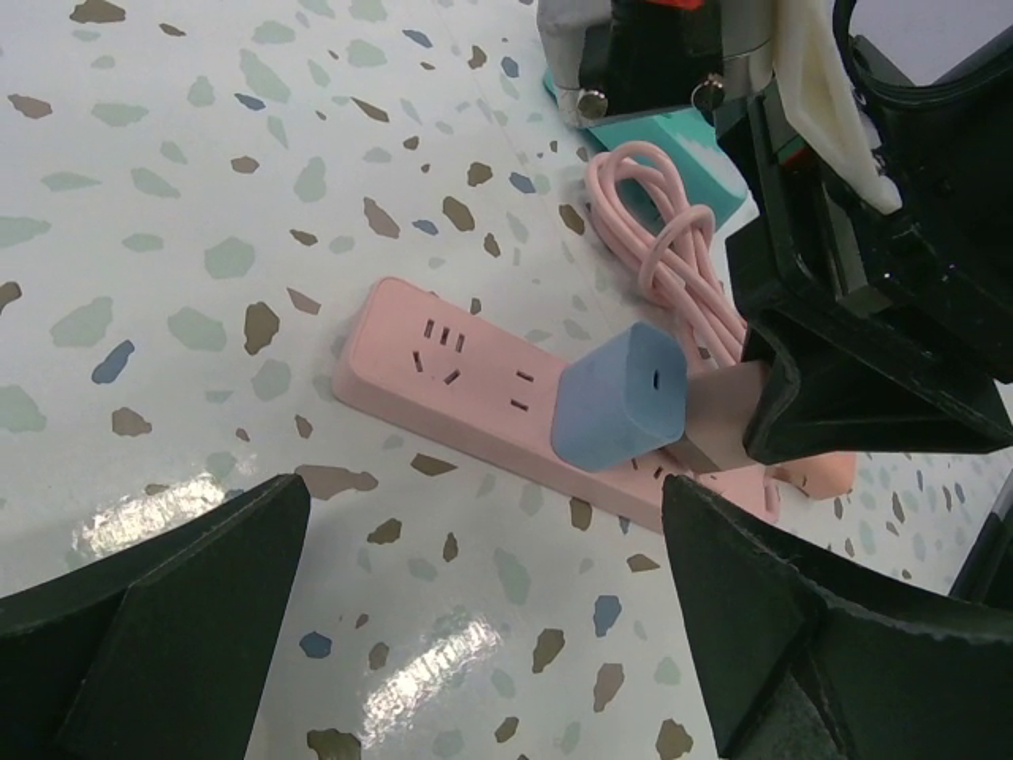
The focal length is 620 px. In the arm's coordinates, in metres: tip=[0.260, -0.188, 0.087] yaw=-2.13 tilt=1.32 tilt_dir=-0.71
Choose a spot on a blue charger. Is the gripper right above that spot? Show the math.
Blue charger: at (621, 402)
Spot straight below the gripper: (375, 544)
Gap right in the image ≈ 0.056 m
Gap up in the image ≈ 0.040 m
Image right, in the arm's axes = (cos(yaw), sin(yaw)) = (cos(-2.13), sin(-2.13)) = (-0.531, -0.848)
Image up, in the arm's axes = (-sin(yaw), cos(yaw)) = (0.848, -0.531)
Move = gap right * image right + gap up * image up = 0.056 * (-0.531, -0.848) + 0.040 * (0.848, -0.531) = (0.004, -0.069) m
New position = tip + move = (0.260, -0.188) + (0.004, -0.069) = (0.264, -0.257) m
Length of the move = sqrt(0.004^2 + (-0.069)^2) = 0.069 m
Lined up (within 0.02 m)? 0.069 >= 0.02, so no
